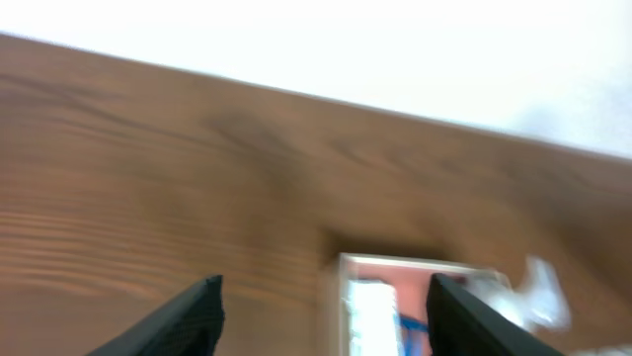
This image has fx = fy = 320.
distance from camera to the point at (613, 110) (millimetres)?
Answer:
601 millimetres
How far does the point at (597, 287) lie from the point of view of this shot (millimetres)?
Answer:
514 millimetres
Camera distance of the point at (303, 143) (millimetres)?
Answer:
510 millimetres
